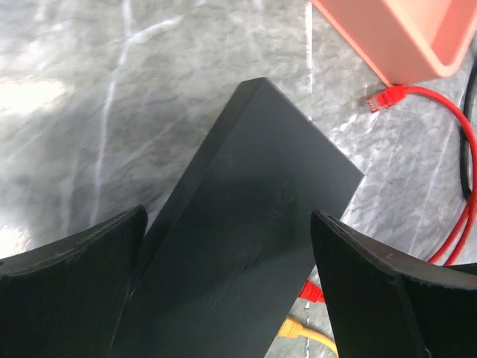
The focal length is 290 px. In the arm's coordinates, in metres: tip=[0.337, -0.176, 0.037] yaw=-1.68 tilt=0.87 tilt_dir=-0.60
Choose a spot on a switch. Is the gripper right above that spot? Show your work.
Switch: pixel (246, 224)
Going straight down, the gripper lands at: (225, 215)
Offset right in the picture ~ 0.012 m
Offset up in the picture ~ -0.007 m
Picture right, in the arm's axes = (cos(yaw), sin(yaw)) = (cos(-1.68), sin(-1.68)) = (-0.109, -0.994)
Picture up, in the arm's axes = (-sin(yaw), cos(yaw)) = (0.994, -0.109)
Move = offset right * picture right + offset up * picture up = 0.012 * (-0.109, -0.994) + (-0.007) * (0.994, -0.109) = (-0.008, -0.011) m
Target = tip + move = (0.337, -0.176) + (-0.008, -0.011) = (0.329, -0.187) m
Length of the move = sqrt((-0.008)**2 + (-0.011)**2) = 0.014 m
Lined up (within 0.02 m)? 0.014 < 0.02, so yes
